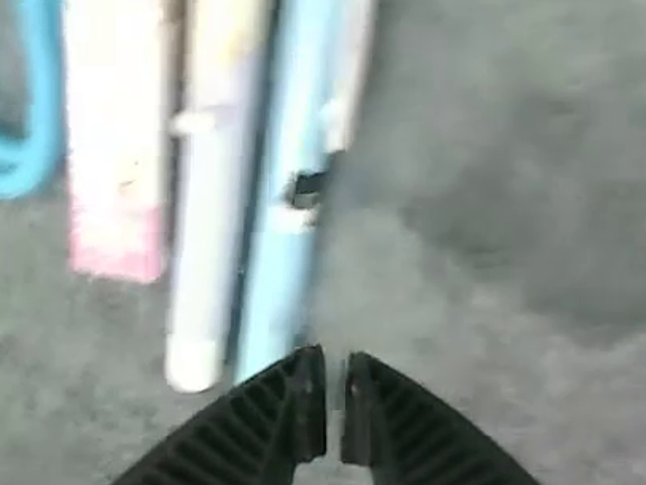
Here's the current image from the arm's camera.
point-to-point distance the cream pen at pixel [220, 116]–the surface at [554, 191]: 7 cm
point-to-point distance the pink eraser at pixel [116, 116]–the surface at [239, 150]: 2 cm
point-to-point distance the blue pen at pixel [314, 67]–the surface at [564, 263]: 7 cm
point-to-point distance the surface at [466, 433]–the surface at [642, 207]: 7 cm
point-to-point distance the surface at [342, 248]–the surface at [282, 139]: 3 cm
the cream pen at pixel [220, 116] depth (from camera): 14 cm
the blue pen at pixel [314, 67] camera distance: 14 cm
